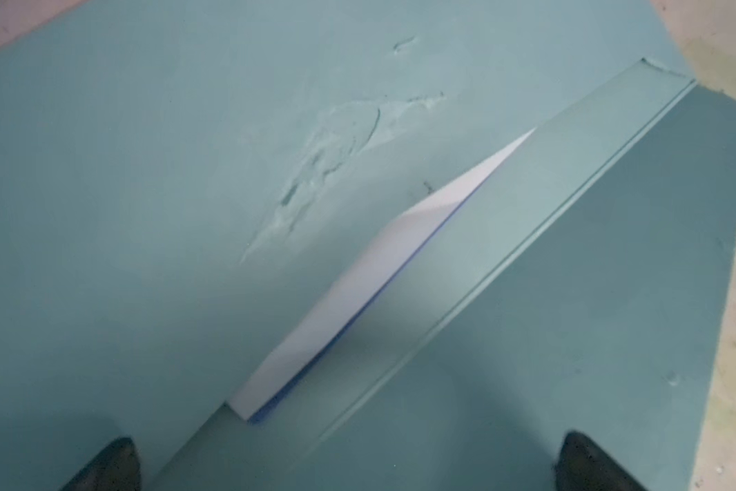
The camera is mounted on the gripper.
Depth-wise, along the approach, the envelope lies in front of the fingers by 4.7 centimeters.
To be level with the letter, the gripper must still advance 3.7 centimeters.
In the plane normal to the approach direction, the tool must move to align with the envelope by 5.0 centimeters left and 5.6 centimeters up.
